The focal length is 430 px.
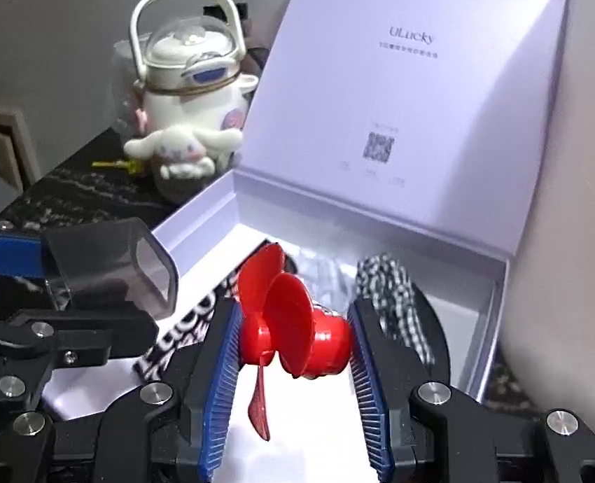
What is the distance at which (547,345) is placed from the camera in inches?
9.08

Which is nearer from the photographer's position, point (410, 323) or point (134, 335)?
point (134, 335)

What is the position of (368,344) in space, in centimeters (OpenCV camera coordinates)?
(1.6, 2.4, 9.7)

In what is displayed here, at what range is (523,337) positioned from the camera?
0.250 m

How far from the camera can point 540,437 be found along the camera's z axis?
0.224 ft

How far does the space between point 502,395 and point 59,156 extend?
0.932m

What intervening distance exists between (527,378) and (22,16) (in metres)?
0.955

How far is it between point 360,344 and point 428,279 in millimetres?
218

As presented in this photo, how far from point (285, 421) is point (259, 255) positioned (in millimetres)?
155

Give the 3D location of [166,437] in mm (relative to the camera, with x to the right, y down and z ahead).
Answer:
(-25, 38, 75)

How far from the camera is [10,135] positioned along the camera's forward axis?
83.8 cm

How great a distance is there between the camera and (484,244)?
266 mm

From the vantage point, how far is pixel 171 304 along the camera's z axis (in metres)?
0.160

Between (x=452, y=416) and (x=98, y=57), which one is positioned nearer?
(x=452, y=416)

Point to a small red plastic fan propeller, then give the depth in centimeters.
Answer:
(285, 325), 10.4 centimeters

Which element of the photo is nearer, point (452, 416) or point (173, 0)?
point (452, 416)

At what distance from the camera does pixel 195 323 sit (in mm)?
249

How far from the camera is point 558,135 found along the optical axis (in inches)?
8.92
